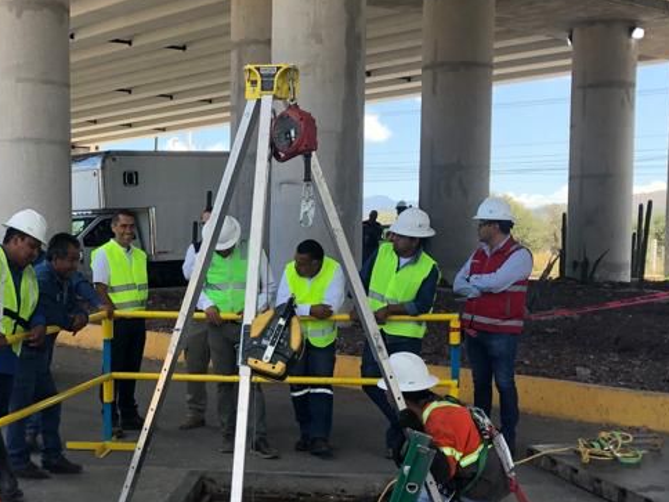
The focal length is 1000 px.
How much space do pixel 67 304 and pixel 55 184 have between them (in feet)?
21.6

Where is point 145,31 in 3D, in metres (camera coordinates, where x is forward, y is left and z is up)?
(23.74, 4.48, 5.18)

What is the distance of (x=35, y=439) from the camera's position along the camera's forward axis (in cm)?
758

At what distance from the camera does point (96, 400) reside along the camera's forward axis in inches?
381

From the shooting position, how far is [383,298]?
747 cm

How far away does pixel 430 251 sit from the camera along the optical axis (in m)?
19.6

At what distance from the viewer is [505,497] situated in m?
6.07

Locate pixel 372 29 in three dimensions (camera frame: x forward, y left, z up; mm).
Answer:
(23944, -810, 5073)

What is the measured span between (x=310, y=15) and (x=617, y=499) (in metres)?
7.44

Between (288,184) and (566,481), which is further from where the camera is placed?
(288,184)

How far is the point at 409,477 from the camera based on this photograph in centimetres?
468

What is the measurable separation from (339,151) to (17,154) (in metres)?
4.41

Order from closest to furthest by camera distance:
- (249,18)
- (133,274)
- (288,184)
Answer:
(133,274)
(288,184)
(249,18)

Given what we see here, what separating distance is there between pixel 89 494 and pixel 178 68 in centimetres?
2450

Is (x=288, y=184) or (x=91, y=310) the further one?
(x=288, y=184)

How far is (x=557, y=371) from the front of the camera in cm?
1019

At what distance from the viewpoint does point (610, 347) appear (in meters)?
11.7

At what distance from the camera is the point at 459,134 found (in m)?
20.0

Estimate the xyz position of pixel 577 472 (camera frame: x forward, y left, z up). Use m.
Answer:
(6.99, -1.64, -1.52)

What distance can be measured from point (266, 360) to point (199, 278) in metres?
1.03

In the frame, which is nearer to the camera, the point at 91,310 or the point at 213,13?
the point at 91,310

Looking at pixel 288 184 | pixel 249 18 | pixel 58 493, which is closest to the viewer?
pixel 58 493

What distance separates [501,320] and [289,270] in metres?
1.55
